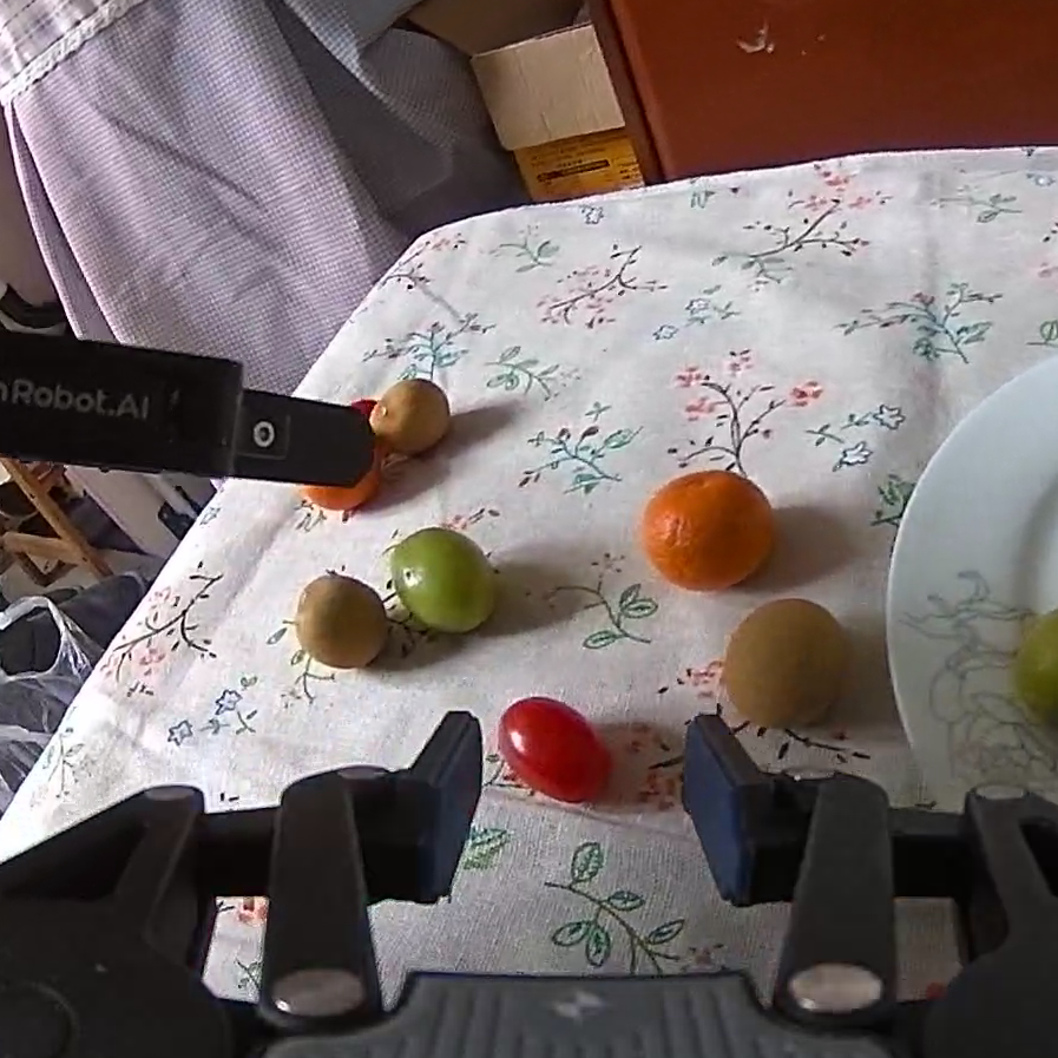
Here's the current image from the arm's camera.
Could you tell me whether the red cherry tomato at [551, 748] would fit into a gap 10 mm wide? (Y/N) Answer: N
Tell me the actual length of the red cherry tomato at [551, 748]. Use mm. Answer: Probably 29 mm.
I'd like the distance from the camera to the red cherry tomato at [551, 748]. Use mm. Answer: Roughly 193 mm from the viewpoint.
